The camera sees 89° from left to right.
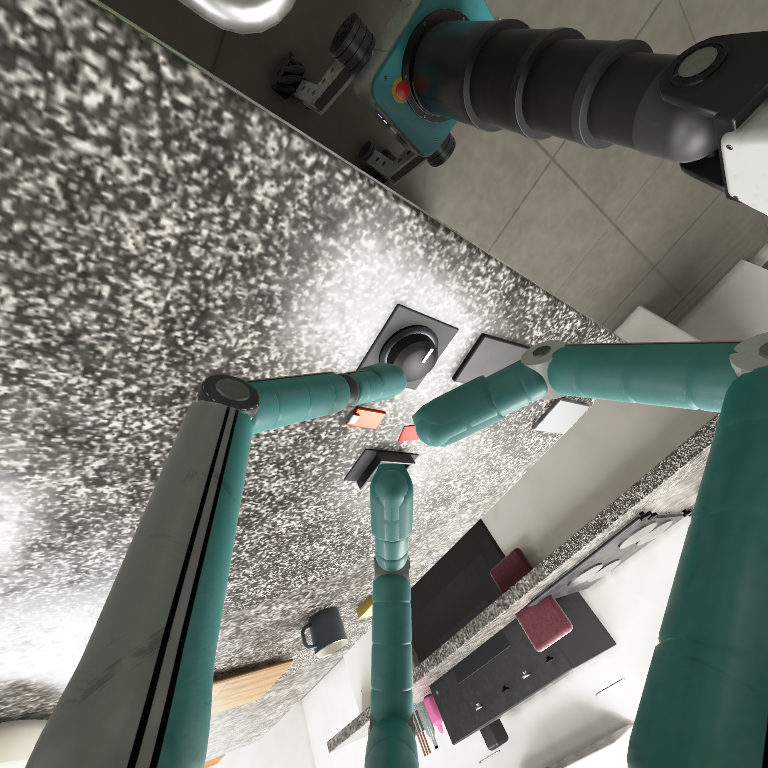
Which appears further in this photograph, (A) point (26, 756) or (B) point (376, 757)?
(A) point (26, 756)

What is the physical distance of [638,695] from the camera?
2654 millimetres

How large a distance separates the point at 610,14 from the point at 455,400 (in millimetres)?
1891

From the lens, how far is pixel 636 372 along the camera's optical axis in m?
0.088

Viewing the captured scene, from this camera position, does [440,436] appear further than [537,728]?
No

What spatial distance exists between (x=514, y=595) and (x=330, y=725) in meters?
4.356

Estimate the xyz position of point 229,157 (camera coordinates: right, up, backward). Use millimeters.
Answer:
(-143, 209, -359)

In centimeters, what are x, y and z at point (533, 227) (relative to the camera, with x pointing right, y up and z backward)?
(68.1, 71.3, -177.0)

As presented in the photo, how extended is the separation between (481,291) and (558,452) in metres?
2.473

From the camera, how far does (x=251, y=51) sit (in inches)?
40.37

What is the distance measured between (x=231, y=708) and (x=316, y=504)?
3.588 feet

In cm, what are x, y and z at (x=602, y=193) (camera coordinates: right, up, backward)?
(101.3, 88.3, -180.2)

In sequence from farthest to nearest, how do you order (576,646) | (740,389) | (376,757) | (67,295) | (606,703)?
(606,703) → (576,646) → (67,295) → (376,757) → (740,389)

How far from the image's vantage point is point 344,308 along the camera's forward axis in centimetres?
51.3

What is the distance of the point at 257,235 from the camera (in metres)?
0.412

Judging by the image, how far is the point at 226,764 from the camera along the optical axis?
184.31 inches

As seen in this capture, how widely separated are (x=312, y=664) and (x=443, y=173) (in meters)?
1.905

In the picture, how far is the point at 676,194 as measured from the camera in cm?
199.9

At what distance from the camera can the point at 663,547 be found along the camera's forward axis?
2696 millimetres

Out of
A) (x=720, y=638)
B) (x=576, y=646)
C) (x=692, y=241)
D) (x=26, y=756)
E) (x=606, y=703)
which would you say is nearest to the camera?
(x=720, y=638)

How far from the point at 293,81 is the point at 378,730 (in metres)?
1.298

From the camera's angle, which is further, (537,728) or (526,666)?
(537,728)

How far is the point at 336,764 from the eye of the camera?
4810mm
